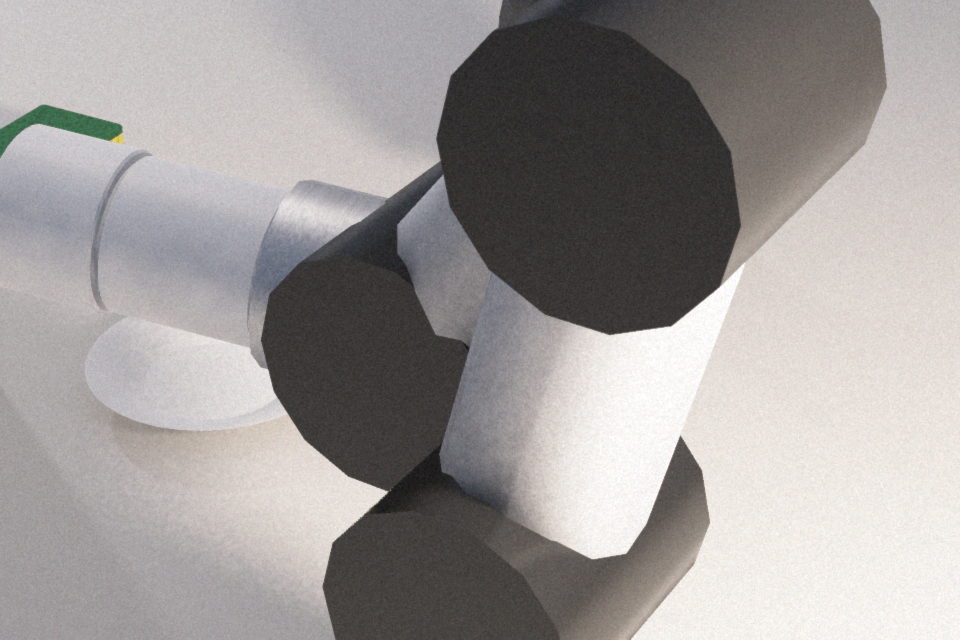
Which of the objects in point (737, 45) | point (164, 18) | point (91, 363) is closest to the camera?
point (737, 45)

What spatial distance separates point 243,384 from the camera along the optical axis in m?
1.17

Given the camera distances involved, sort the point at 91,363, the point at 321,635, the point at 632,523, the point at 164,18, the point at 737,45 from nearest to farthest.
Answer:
the point at 737,45 < the point at 632,523 < the point at 321,635 < the point at 91,363 < the point at 164,18

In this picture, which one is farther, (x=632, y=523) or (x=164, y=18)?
(x=164, y=18)

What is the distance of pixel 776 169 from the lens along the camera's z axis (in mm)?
629

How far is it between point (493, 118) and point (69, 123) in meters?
0.79

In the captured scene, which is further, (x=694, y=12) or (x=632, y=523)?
(x=632, y=523)

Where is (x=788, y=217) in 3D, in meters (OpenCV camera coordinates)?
(0.096, -0.032, 0.661)

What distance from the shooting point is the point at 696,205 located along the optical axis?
0.62 metres

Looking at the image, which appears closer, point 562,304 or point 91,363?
point 562,304

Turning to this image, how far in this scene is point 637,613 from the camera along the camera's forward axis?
779 mm

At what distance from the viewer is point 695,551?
2.692ft

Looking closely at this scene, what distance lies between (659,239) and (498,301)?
0.09 m

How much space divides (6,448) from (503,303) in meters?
0.50

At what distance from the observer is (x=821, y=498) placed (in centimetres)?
109.1

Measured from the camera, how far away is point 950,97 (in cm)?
150.7

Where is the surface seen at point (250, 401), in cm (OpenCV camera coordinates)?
(-12.5, 4.5, 115.9)

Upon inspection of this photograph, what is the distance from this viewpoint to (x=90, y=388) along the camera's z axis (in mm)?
1144

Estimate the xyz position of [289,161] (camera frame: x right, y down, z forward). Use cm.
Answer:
(-12.7, -10.6, 141.6)

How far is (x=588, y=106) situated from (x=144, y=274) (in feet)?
0.94

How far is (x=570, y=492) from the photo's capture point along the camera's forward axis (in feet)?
2.38

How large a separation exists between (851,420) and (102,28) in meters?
0.72

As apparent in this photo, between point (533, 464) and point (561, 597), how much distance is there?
1.93 inches
